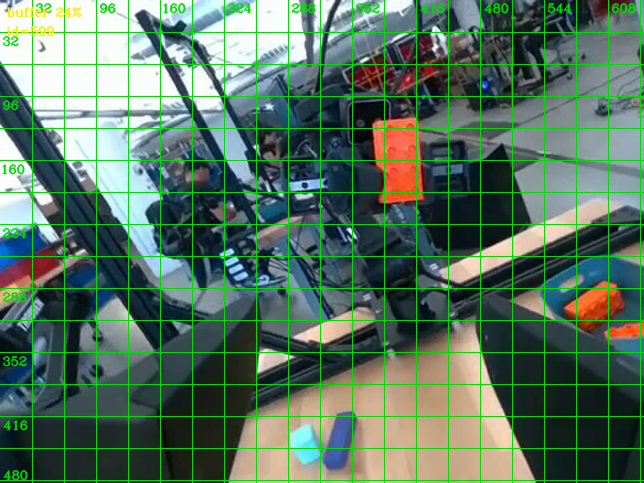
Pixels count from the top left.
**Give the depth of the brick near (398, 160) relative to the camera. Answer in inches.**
14.4

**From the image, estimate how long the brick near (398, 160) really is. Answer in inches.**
2.8

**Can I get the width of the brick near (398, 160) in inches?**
1.6

